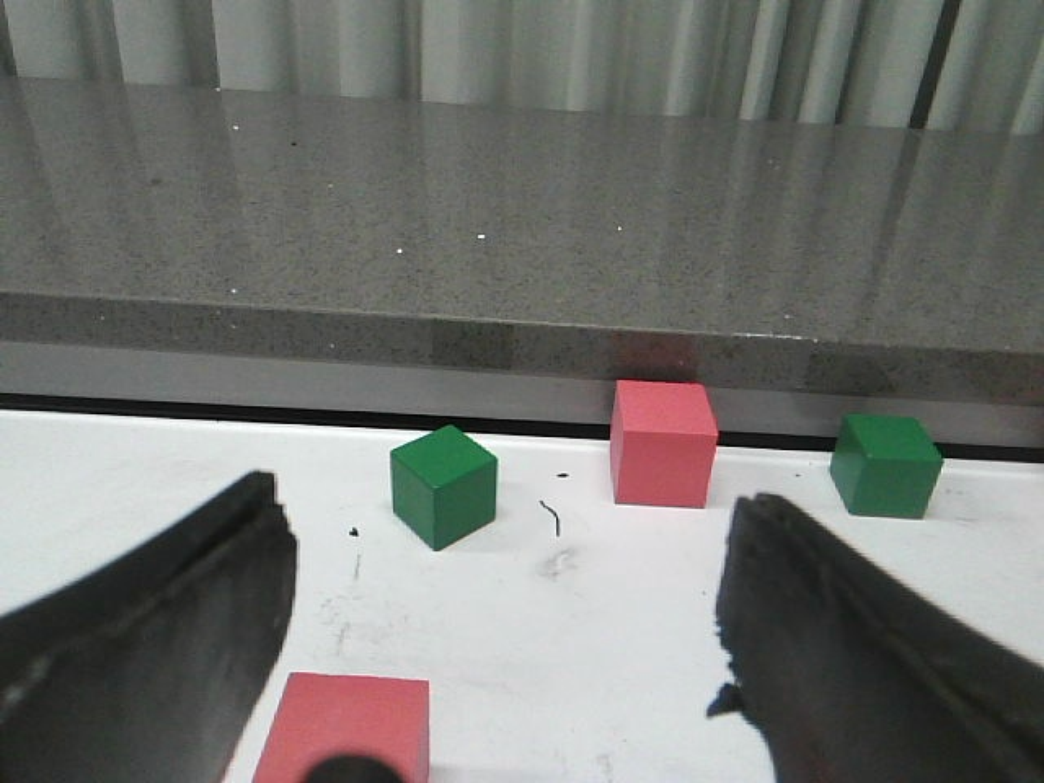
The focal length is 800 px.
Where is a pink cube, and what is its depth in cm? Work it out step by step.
Location: (664, 428)
Endpoints: (660, 505), (666, 381)
Apparent size = √((666 - 660)² + (505 - 381)²) = 124 px
Actual size ≈ 8.3 cm
Depth = focal length × actual size / apparent size = 800 × 8.3 / 124 = 53.5 cm
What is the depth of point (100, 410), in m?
0.592
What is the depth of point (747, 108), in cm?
110.4
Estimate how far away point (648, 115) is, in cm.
112.3
